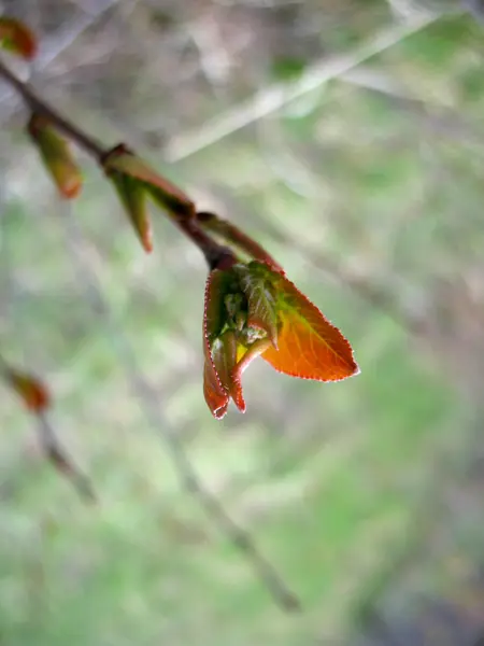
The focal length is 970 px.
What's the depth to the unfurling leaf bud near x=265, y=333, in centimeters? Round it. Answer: 10 cm
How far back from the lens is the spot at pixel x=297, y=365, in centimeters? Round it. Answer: 11 cm
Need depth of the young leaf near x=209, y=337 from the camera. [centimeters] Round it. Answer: 10 cm
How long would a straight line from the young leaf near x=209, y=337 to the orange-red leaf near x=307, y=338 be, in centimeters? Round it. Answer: 1 cm
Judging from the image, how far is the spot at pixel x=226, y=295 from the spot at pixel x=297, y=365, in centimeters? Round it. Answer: 1 cm
